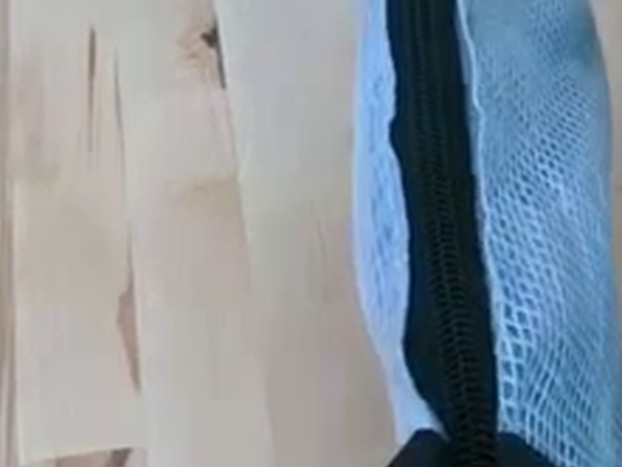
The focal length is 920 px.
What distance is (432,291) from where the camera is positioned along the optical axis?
110 millimetres

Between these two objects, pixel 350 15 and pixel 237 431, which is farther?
pixel 350 15

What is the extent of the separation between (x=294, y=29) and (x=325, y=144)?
0.061 meters

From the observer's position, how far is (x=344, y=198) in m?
0.366

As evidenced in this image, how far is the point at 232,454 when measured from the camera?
12.39 inches

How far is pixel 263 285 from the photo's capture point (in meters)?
0.347

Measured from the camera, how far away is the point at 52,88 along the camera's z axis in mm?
394

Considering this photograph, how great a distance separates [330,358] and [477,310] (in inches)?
8.91

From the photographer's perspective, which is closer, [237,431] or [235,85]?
[237,431]

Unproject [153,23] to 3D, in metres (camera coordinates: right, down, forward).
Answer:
(-0.067, -0.089, 0.410)

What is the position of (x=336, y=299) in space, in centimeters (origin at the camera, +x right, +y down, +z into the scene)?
(1.0, 2.5, 34.4)

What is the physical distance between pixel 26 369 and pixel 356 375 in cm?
11.8

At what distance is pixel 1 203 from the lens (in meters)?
0.367

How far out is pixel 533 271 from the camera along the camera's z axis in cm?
12.2

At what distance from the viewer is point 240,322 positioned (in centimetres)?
34.0

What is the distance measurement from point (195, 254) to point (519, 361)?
0.827ft

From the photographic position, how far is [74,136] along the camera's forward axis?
38.2 centimetres

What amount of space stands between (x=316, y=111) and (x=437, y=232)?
27.7cm

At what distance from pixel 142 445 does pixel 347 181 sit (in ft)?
0.429

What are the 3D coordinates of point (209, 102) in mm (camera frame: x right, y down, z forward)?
(-41, -53, 389)
